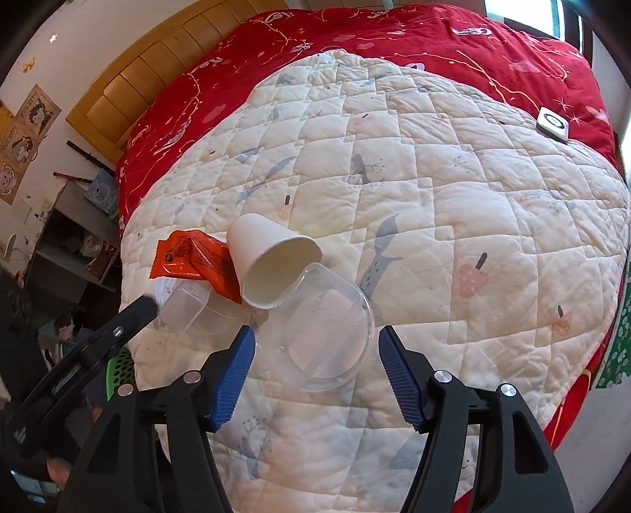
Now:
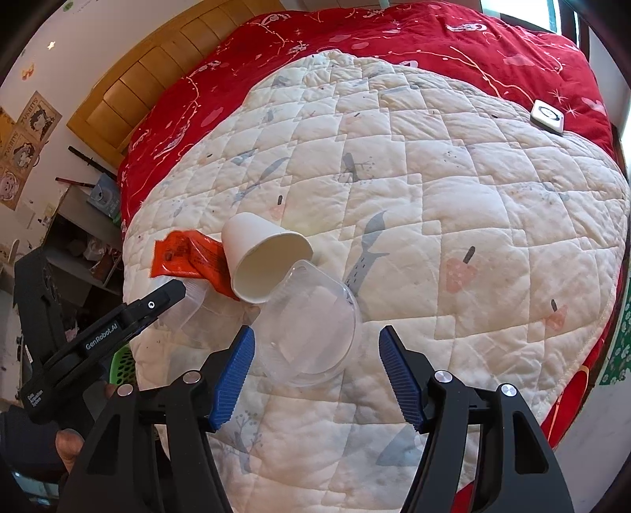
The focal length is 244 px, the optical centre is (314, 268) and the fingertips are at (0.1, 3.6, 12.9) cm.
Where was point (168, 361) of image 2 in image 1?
[170, 363]
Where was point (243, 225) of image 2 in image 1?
[250, 227]
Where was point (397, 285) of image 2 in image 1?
[411, 289]
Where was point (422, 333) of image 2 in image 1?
[436, 338]
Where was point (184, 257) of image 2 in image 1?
[185, 257]
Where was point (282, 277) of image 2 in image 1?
[293, 281]
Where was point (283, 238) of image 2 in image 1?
[294, 242]
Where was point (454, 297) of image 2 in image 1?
[467, 302]
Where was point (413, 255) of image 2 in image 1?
[427, 260]
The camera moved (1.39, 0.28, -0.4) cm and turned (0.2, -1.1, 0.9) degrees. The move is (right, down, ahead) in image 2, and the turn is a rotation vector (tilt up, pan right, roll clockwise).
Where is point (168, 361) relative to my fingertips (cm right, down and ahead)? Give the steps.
Same point in image 1: (170, 363)
Lens distortion: too large to triangulate
Estimated depth ≈ 24.3 cm
Right of the camera ≈ -18.0 cm
Down from the camera ≈ 11.3 cm
Offset = (right, down, depth) − fingertips = (-18.0, 11.3, 24.3) − (0.1, 3.6, 12.9) = (-18.1, 7.7, 11.4) cm
Would the fingertips close on that exact spot? no
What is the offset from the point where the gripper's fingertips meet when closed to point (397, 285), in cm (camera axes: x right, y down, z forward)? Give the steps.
Same point in image 1: (411, 289)
Lens distortion: too large to triangulate
Estimated depth ≈ 17.3 cm
Right of the camera ≈ 6.1 cm
Down from the camera ≈ 1.2 cm
Offset = (right, down, depth) − fingertips = (6.1, 1.2, 17.3) − (0.1, 3.6, 12.9) = (6.0, -2.4, 4.4) cm
Would the fingertips close on that exact spot? no
